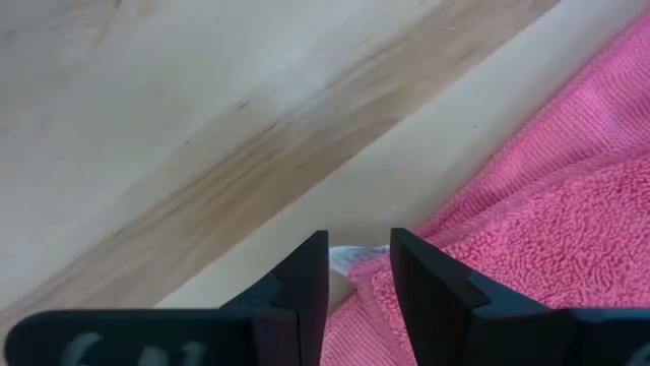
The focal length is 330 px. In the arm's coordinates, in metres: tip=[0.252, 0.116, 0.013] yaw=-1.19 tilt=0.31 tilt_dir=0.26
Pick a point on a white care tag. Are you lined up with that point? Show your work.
White care tag: at (346, 255)
Going straight down, the gripper lands at: (351, 232)
Error right in the picture ≈ -0.001 m
Error up in the picture ≈ -0.009 m
Picture right, in the arm's axes = (cos(yaw), sin(yaw)) = (cos(-1.19), sin(-1.19)) = (0.372, -0.928)
Picture up, in the arm's axes = (-sin(yaw), cos(yaw)) = (0.928, 0.372)
Move = error right * picture right + error up * picture up = -0.001 * (0.372, -0.928) + (-0.009) * (0.928, 0.372) = (-0.009, -0.002) m
Target = tip + move = (0.252, 0.116) + (-0.009, -0.002) = (0.243, 0.114) m
Distance to move = sqrt((-0.009)^2 + (-0.002)^2) = 0.009 m
Lined up (within 0.02 m)? 0.009 < 0.02, so yes
